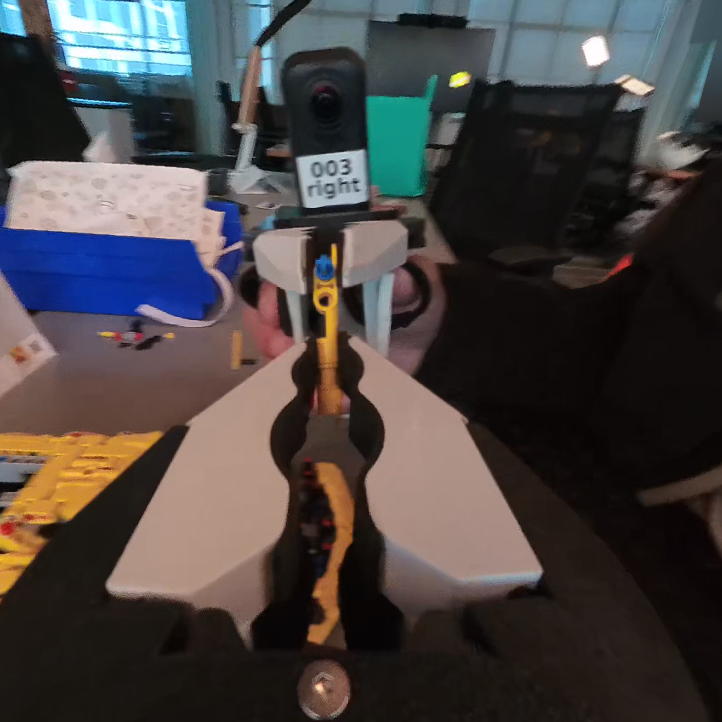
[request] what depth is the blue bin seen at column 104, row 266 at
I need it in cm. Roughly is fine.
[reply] 49cm
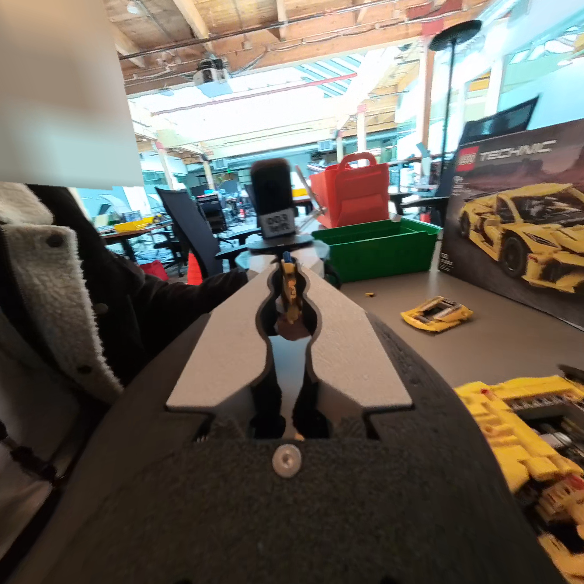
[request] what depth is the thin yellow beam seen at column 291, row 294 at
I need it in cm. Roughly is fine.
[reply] 14cm
